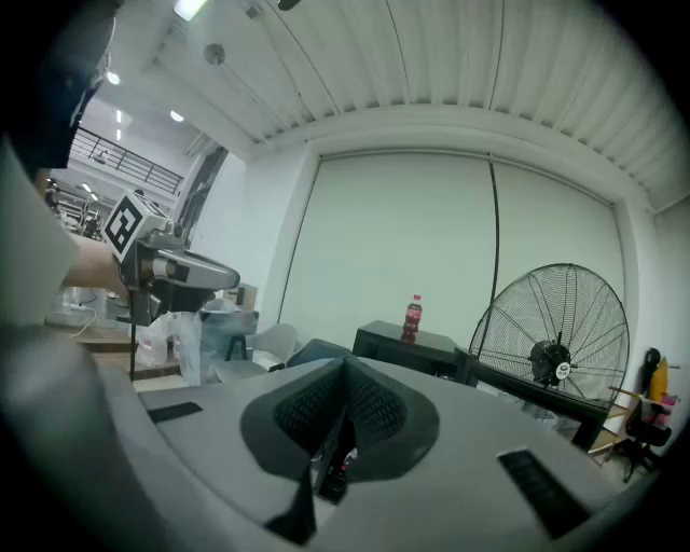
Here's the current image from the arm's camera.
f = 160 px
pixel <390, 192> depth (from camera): 1.24 meters
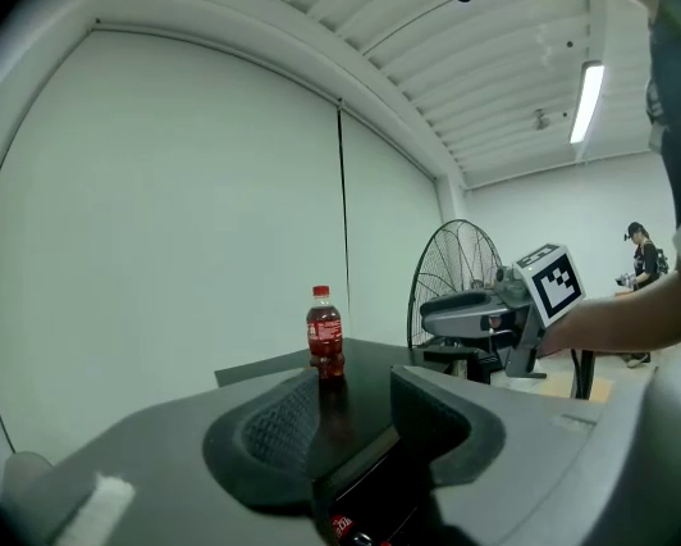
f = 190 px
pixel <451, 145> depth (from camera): 1.95 meters
